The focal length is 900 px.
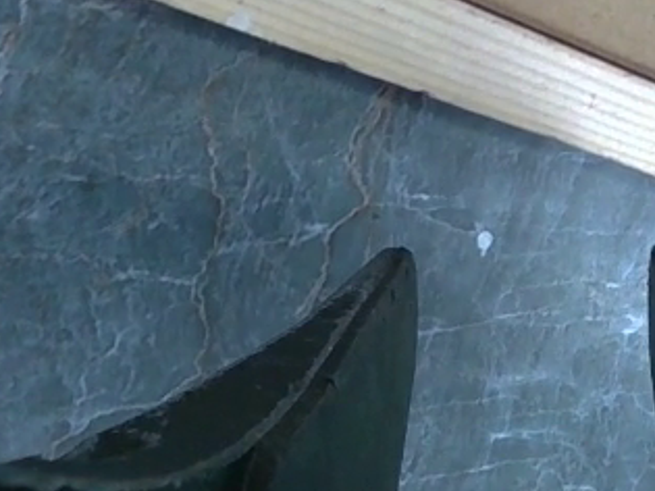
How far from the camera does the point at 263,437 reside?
0.079m

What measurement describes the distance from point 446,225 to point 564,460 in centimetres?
6.7

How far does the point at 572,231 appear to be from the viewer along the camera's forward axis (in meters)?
0.175

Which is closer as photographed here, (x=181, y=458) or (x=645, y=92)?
(x=181, y=458)

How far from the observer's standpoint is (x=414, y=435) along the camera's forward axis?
18.4cm

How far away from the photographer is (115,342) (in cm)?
16.0

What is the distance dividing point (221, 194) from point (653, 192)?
86mm

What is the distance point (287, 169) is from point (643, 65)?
0.065 meters

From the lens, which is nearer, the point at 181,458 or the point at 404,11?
the point at 181,458

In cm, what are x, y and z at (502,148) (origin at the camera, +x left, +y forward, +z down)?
(-3.2, 16.4, -1.8)

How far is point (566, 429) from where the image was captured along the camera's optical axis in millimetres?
194

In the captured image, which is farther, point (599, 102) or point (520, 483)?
point (520, 483)

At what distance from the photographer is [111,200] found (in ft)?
0.493

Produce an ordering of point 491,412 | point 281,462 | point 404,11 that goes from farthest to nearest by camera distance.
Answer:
point 491,412, point 404,11, point 281,462

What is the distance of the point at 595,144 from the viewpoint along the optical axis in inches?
5.72

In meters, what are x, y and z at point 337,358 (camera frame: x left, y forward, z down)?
(-0.002, 0.100, 0.012)

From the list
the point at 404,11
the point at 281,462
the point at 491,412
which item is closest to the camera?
the point at 281,462

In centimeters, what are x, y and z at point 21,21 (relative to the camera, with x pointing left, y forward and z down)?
(4.2, 13.7, -3.2)

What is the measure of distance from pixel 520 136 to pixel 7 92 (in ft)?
0.274

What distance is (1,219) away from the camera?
147 mm

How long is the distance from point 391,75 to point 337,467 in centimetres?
6.1

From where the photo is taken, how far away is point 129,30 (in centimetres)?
14.1
